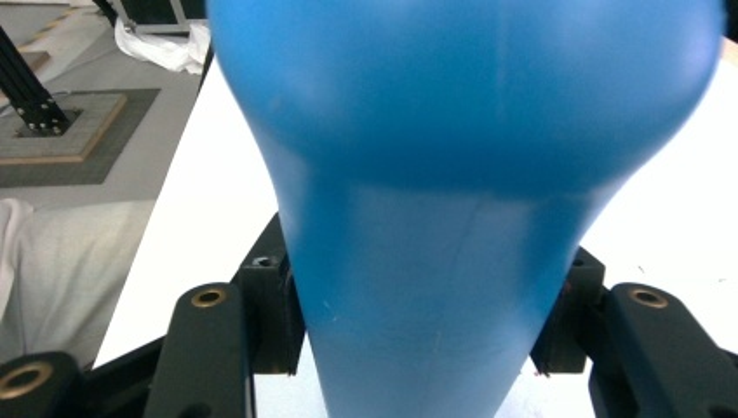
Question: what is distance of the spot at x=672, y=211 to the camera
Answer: Roughly 23.2 centimeters

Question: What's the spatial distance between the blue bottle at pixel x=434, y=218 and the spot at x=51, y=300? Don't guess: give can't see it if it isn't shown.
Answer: Roughly 43.9 centimeters

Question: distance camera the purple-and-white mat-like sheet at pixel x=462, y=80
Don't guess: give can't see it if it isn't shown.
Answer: can't see it

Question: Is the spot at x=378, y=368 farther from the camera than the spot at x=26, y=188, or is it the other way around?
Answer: The spot at x=26, y=188

